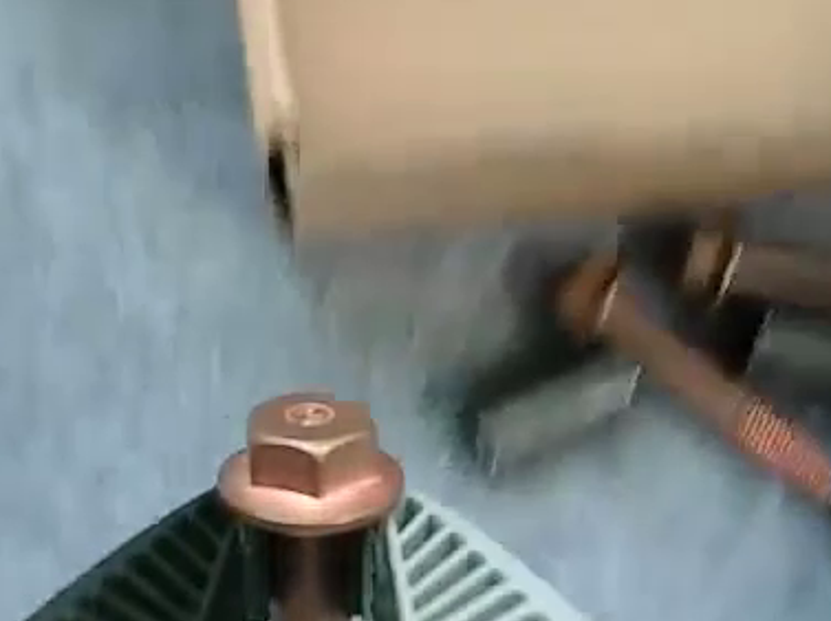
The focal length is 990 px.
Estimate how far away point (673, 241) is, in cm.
21.8
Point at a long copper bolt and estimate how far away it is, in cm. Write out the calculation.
Position in the image: (596, 304)
Edges: (574, 277), (820, 501)
Apparent span = √((820 - 574)² + (501 - 277)²) = 333 px
Real span ≈ 7.1 cm
Depth = focal length × real span / apparent span = 990 × 7.1 / 333 = 21.1 cm
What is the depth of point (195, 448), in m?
0.216
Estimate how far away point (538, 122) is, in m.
0.215
